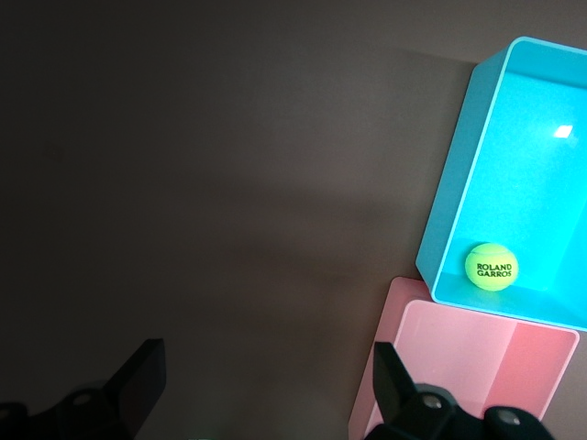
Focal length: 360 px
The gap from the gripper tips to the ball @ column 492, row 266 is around forty-three centimetres.
